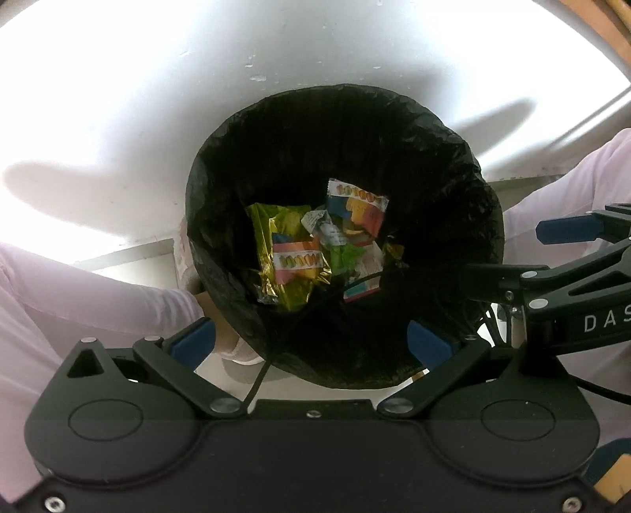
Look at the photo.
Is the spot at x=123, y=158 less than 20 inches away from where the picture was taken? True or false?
True.
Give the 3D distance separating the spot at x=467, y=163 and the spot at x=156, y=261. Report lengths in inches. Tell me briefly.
Straight-line distance, the spot at x=467, y=163 to the spot at x=156, y=261: 21.9 inches.
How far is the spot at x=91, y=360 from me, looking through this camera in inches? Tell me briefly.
Along the camera's viewing axis, the spot at x=91, y=360 is 2.7 inches out.
